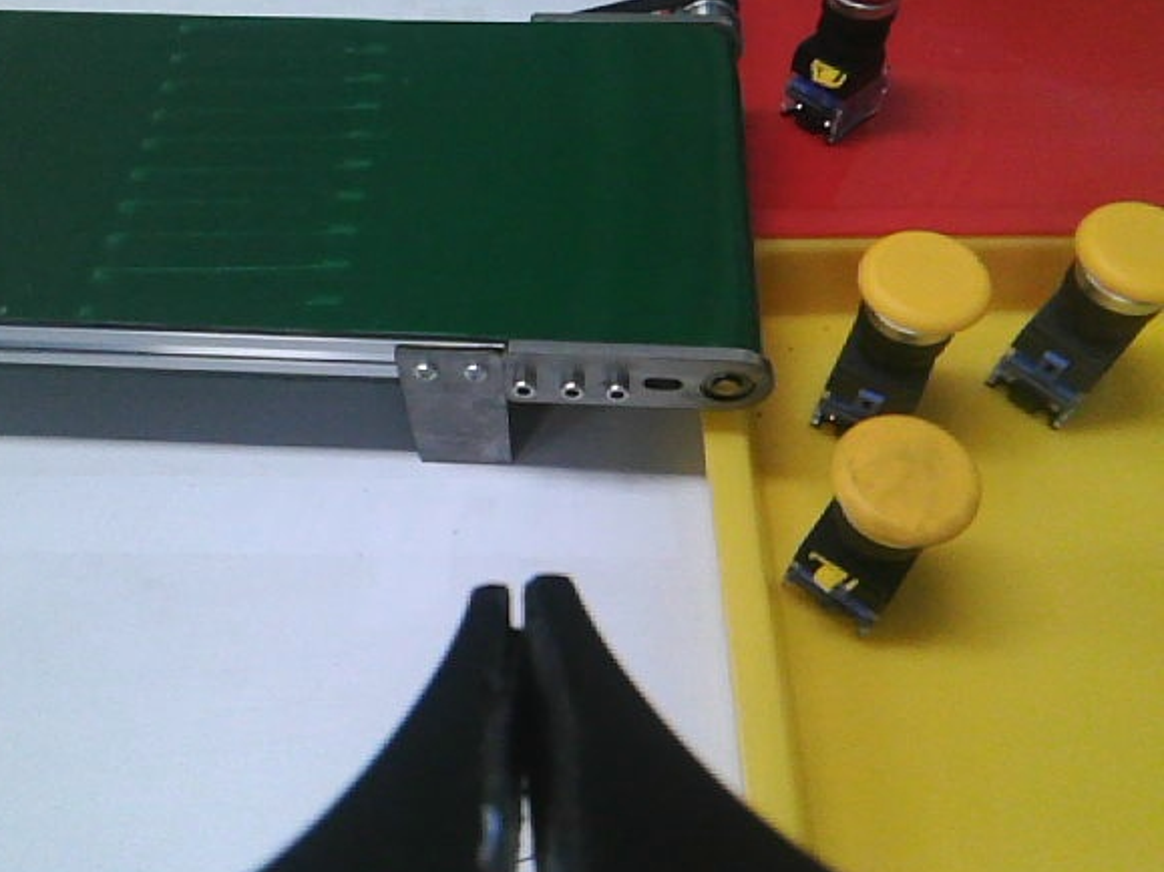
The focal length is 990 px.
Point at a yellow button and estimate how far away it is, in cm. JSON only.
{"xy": [907, 483], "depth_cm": 26.2}
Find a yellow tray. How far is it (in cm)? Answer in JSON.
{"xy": [959, 748], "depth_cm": 29.6}
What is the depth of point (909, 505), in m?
0.258
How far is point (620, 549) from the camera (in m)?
0.338
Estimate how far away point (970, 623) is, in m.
0.316
